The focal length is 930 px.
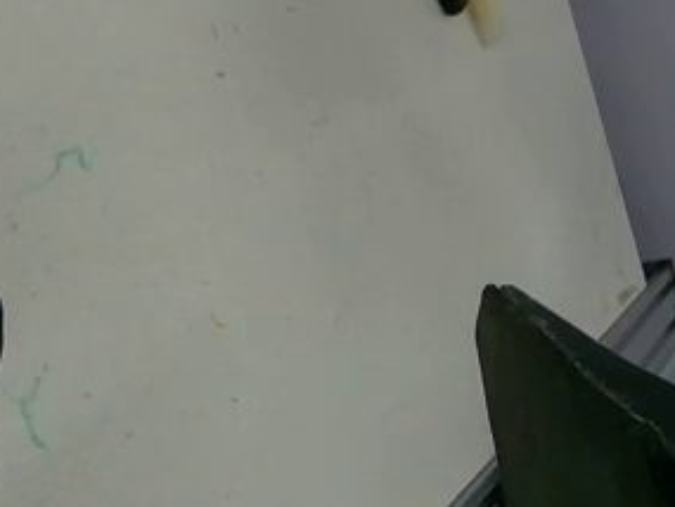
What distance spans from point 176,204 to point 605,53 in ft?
1.840

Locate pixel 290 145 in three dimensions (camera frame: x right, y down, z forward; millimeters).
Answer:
(-23, -52, 444)

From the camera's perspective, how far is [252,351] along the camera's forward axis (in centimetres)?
40.5

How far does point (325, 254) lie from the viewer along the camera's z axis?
17.95 inches

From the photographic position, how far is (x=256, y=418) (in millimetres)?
403

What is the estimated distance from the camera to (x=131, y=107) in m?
0.365

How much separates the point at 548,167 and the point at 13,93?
45.9cm

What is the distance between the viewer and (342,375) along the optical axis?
454 mm

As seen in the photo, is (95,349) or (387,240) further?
(387,240)

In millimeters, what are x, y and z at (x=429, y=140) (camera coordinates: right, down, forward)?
(55, -68, 553)

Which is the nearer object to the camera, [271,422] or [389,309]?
[271,422]

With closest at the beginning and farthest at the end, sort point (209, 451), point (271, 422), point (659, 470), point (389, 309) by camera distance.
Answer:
1. point (659, 470)
2. point (209, 451)
3. point (271, 422)
4. point (389, 309)

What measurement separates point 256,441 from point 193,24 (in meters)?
0.182

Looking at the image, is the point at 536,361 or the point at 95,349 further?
the point at 95,349

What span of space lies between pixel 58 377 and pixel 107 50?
12.8 centimetres

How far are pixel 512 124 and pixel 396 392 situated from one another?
24.6 cm

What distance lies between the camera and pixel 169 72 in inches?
15.13

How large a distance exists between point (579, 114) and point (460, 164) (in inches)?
8.74

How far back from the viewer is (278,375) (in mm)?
417

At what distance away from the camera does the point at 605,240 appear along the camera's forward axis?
756 millimetres

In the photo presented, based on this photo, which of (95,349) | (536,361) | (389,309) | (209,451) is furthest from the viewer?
(389,309)

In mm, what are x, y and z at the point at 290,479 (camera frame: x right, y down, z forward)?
(-21, 97, 414)

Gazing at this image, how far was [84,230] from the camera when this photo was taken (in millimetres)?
340
